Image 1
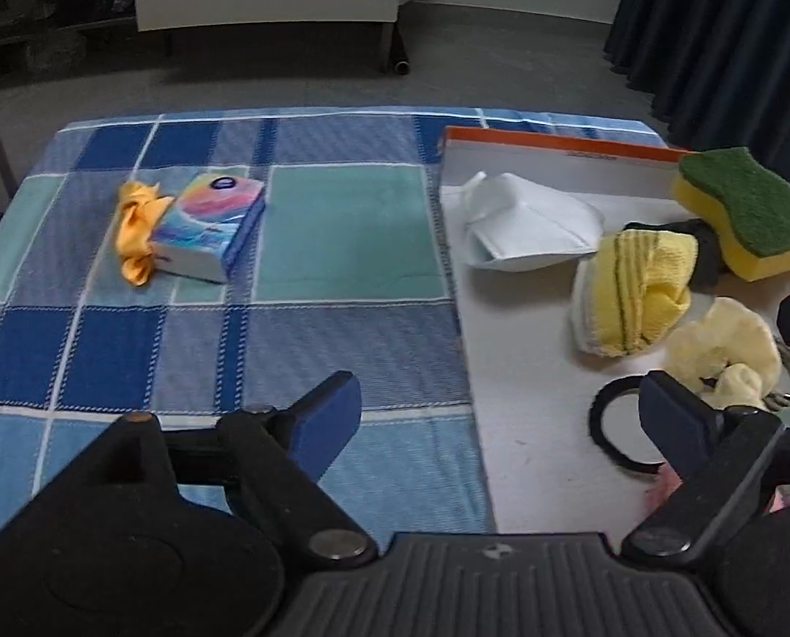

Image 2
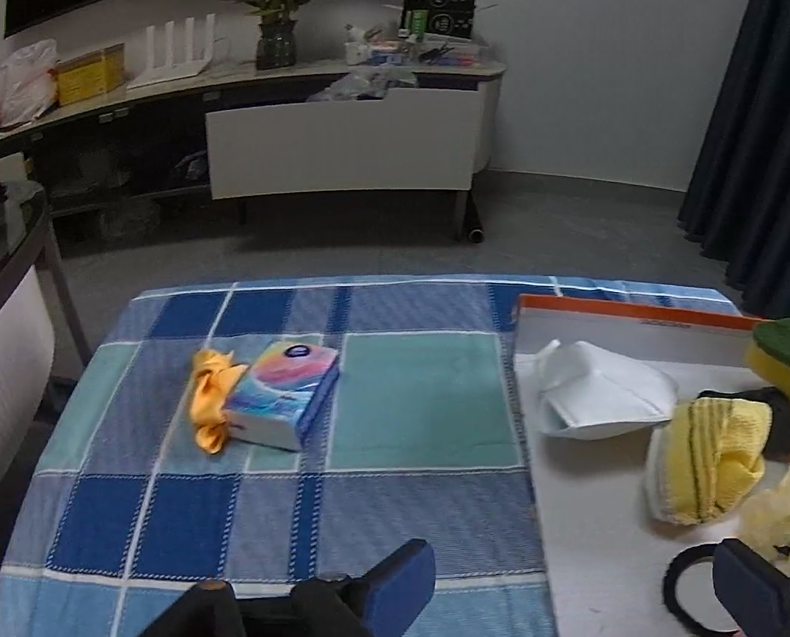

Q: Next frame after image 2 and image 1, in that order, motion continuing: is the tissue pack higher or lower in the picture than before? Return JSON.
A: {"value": "higher"}
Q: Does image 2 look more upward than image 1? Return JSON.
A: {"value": "yes"}
